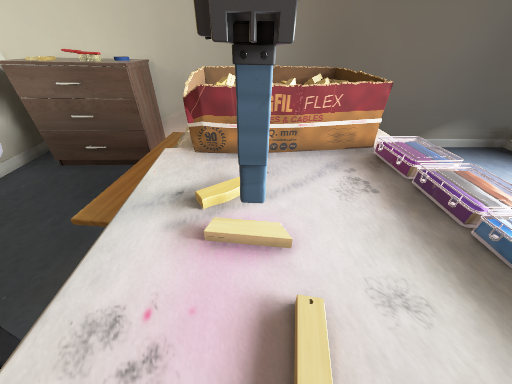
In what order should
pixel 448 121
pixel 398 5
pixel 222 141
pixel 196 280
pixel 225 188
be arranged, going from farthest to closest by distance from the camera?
pixel 448 121 > pixel 398 5 > pixel 222 141 > pixel 225 188 > pixel 196 280

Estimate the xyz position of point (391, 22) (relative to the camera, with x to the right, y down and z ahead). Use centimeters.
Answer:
(119.1, -149.0, 186.1)

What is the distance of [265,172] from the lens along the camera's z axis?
189 millimetres

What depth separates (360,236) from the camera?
0.388m

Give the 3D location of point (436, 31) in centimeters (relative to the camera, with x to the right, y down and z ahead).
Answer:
(163.3, -145.2, 191.5)

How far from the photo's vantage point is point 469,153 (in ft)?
7.999

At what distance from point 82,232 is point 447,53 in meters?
3.379

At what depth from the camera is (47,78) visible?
5.175 feet

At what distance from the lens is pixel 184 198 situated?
18.57 inches

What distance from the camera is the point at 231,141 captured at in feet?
2.080

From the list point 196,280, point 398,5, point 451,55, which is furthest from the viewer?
point 451,55

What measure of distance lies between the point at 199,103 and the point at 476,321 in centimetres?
65.2

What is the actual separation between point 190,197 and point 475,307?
0.503m

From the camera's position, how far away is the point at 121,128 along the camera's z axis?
1.815 m

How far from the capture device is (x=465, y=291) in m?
0.305

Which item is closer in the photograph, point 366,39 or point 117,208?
point 117,208

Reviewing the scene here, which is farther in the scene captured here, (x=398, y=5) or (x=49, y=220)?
(x=398, y=5)

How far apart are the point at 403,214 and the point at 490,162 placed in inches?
112.84

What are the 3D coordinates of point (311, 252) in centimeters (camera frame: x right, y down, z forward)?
(9.3, 10.2, 35.6)

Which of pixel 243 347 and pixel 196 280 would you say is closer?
pixel 243 347

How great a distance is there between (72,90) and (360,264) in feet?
7.319

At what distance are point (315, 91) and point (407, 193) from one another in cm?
34.6

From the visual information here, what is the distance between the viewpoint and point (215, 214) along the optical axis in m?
0.430
